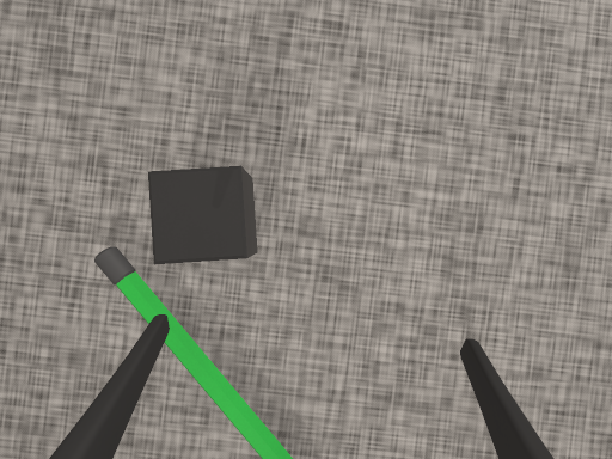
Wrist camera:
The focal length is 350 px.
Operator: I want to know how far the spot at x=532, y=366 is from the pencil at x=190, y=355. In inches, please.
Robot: 6.1 inches
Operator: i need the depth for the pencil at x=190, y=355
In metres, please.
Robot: 0.149 metres
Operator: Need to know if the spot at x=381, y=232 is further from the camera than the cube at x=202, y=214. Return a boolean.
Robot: true
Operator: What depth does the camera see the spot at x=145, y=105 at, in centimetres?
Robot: 15.8 centimetres
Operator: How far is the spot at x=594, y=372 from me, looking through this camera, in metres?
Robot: 0.162 metres
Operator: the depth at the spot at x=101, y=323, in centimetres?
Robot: 15.8 centimetres
